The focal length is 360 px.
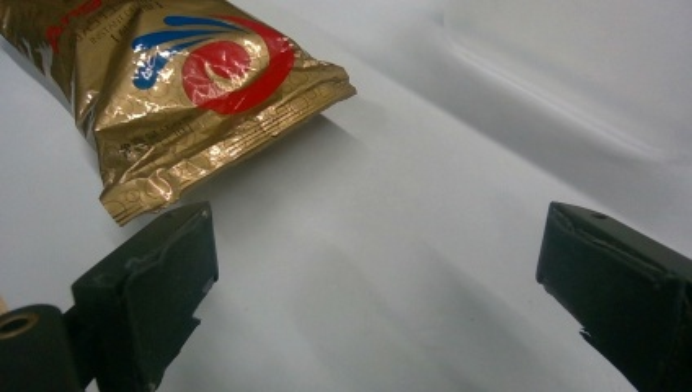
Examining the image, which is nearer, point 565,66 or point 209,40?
point 209,40

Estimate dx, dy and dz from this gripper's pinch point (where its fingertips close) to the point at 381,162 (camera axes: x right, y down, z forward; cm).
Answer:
(0.6, -2.1, 4.0)

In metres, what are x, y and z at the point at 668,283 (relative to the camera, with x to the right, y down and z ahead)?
(0.053, 0.014, 0.057)

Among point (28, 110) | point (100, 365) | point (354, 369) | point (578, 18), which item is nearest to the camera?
point (100, 365)

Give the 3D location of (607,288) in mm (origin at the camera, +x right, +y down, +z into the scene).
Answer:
(51, 18, 69)

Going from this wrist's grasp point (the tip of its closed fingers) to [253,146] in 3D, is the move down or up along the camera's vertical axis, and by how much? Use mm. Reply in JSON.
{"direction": "up", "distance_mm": 23}

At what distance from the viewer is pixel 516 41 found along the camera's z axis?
0.625 ft

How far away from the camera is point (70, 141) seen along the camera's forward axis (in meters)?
0.161

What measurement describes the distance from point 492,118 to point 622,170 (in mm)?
57

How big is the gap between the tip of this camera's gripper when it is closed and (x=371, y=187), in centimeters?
3.5

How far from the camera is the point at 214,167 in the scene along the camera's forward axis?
11.5 centimetres

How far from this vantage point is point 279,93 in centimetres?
12.9

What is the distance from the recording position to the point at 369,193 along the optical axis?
0.474 feet

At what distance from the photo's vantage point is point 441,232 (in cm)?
13.6

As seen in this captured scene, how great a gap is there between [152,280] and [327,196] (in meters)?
0.087

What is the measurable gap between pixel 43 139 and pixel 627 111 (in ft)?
0.889

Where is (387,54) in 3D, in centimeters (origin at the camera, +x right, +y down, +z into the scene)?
(2.2, -7.4, 18.7)

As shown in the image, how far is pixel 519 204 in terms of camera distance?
14.1 centimetres

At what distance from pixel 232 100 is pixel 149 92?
2.8 centimetres

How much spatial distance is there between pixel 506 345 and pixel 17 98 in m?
0.243

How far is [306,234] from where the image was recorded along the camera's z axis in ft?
0.446

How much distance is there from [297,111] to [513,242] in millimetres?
94

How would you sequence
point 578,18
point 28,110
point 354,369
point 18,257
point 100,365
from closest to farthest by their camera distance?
point 100,365 < point 354,369 < point 18,257 < point 28,110 < point 578,18

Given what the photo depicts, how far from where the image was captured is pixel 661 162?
0.494ft

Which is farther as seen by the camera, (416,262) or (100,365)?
(416,262)

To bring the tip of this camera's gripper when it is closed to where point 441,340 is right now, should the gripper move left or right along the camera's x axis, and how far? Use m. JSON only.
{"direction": "right", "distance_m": 0.023}

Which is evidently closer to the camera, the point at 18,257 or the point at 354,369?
the point at 354,369
